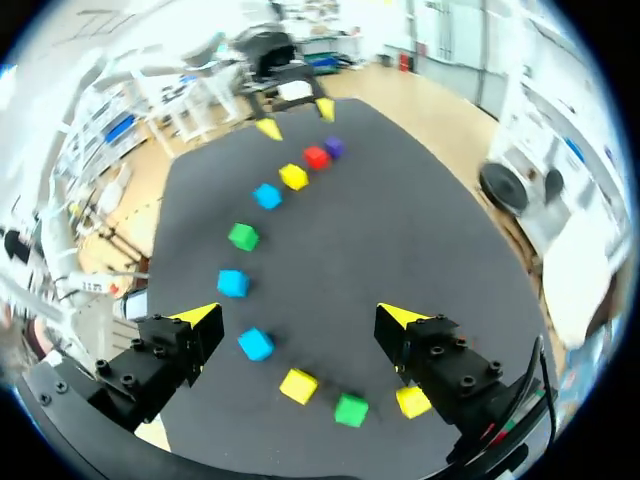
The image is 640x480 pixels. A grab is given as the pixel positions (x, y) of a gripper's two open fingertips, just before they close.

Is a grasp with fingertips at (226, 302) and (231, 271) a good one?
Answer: Yes

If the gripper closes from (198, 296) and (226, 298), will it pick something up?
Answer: No

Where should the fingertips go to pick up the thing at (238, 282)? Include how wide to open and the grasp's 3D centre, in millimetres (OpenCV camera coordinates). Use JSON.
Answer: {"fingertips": [[234, 308], [237, 265]], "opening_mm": 70, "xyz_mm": [-107, 82, 302]}

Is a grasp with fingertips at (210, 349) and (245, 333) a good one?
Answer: No

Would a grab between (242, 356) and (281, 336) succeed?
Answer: Yes

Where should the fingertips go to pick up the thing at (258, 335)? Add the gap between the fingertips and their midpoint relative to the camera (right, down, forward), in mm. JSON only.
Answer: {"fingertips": [[245, 355], [276, 334]], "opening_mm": 53, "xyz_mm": [-60, 150, 248]}

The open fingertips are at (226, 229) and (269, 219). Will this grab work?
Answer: No

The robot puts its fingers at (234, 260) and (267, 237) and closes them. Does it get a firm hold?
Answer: No

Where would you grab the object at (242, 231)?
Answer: [[224, 246], [269, 237]]

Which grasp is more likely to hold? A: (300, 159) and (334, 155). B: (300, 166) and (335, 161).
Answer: B

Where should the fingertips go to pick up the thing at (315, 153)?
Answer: [[301, 163], [332, 158]]

